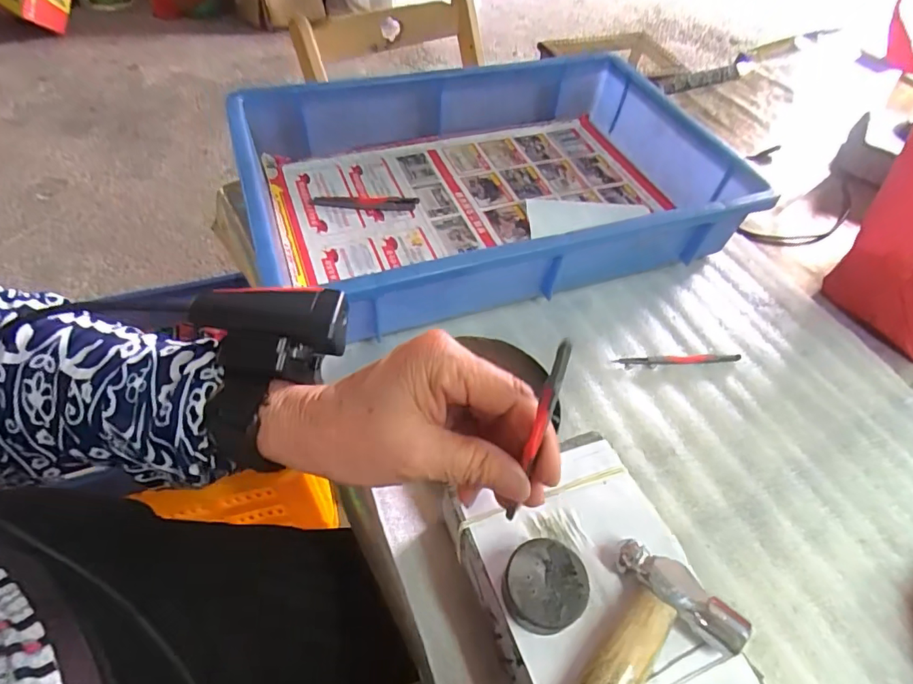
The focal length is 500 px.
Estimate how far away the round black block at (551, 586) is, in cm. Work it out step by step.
Opposite edges: (545, 538), (545, 635)
Actual size parallel to the image plane ≈ 4.6 cm
Apparent size = 635 - 538 = 97 px
Distance from the camera = focal length × actual size / apparent size = 500 × 4.6 / 97 = 23.7 cm
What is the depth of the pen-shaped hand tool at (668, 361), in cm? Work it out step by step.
Opposite edges: (612, 363), (741, 355)
Actual size parallel to the image plane ≈ 10.2 cm
Apparent size = √((741 - 612)² + (363 - 355)²) = 129 px
Distance from the camera = focal length × actual size / apparent size = 500 × 10.2 / 129 = 39.5 cm
